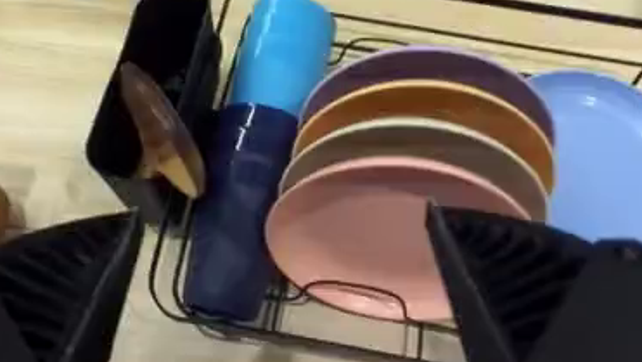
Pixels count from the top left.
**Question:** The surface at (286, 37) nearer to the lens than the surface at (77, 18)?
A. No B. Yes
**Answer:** B

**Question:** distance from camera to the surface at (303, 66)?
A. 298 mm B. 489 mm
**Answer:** B

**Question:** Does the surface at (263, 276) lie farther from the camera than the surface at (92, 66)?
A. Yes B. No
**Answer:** B

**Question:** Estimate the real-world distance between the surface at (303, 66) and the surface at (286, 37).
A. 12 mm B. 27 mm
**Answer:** B

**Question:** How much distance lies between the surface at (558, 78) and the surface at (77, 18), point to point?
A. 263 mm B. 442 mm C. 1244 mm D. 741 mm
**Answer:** B

